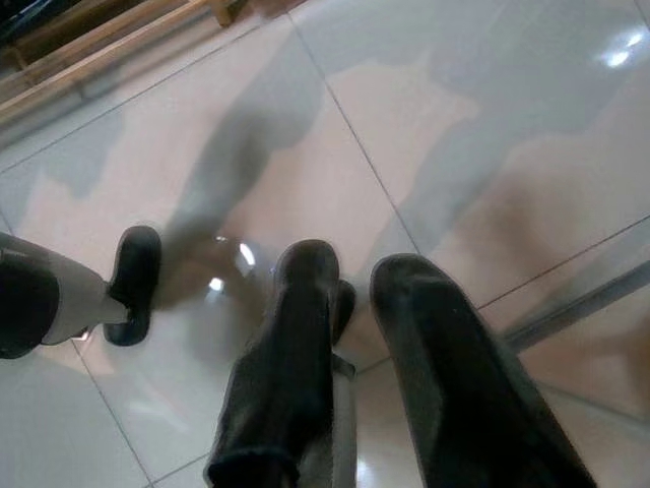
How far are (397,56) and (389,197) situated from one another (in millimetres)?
223

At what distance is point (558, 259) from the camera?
2.067 ft

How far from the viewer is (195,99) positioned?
0.666 metres

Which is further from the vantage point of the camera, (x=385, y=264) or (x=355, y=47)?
(x=355, y=47)

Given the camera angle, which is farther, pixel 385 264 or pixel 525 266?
pixel 525 266

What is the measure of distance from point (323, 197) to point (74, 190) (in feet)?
1.371

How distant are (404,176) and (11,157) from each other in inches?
25.86

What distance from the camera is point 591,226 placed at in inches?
24.55

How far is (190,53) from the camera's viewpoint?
0.664m

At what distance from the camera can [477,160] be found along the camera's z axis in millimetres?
638

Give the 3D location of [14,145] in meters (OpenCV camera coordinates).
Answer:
(-0.522, -0.160, 0.687)

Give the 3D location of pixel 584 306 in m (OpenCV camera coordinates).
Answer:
(0.397, 0.100, 0.629)

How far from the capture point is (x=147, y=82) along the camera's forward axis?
0.667 metres

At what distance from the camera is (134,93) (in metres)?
0.669

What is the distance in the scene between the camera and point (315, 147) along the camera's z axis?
0.660 m

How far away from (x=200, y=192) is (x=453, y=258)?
419mm

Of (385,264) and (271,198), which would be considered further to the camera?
(271,198)

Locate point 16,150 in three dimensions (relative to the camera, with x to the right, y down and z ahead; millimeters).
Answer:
(-519, -151, 688)

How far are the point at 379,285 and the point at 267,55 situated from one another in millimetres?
653

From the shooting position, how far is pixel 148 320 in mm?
663

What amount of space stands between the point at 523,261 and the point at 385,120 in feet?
1.008
